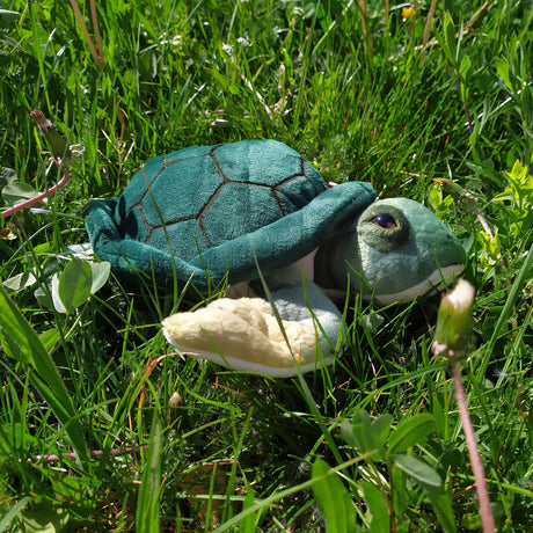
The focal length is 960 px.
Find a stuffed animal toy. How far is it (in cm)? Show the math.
Location: (269, 241)
Edges: (88, 227), (457, 272)
Size in pixels = √((457 − 88)² + (272 − 227)²) = 372 px
Actual size ≈ 20.0 cm
Distance from the camera = focal length × actual size ÷ size in pixels = 960 × 20.0 ÷ 372 = 51.6 cm
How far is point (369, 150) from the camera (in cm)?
62.5
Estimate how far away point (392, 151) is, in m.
0.632
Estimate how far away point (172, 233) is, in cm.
52.0
